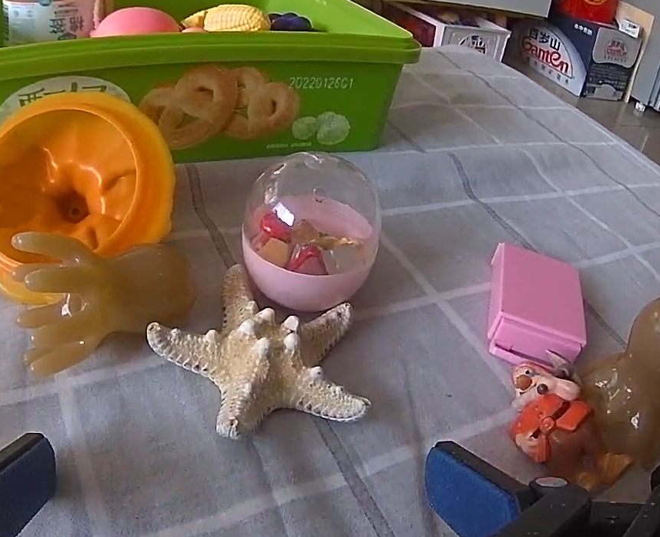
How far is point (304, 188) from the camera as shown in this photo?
18.8 cm

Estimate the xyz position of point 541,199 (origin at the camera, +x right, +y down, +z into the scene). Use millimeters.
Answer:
(121, -40, 313)

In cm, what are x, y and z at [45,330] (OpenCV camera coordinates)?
(-7.9, 1.7, 14.6)

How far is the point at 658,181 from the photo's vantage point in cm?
38.4

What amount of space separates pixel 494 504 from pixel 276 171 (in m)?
0.12

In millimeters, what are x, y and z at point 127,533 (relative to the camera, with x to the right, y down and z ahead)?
(-50, 67, 129)

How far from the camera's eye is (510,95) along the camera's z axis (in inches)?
17.79

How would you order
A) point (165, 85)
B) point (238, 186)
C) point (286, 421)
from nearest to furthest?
point (286, 421) < point (165, 85) < point (238, 186)

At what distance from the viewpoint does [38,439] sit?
0.403ft

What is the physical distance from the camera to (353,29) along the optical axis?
334mm

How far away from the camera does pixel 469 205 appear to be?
0.29 metres

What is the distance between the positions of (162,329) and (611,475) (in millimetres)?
149

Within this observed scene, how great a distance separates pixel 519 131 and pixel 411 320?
23.9cm

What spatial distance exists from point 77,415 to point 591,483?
0.520ft

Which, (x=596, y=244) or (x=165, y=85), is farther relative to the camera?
(x=596, y=244)

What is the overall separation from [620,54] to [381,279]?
1.77 metres

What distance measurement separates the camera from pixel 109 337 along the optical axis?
177mm

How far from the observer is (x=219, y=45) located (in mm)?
234

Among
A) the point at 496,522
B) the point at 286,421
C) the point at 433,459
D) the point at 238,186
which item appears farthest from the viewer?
the point at 238,186

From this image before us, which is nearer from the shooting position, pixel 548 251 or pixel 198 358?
pixel 198 358

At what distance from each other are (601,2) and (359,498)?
1907 mm

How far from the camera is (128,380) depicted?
0.17m

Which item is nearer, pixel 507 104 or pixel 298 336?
pixel 298 336
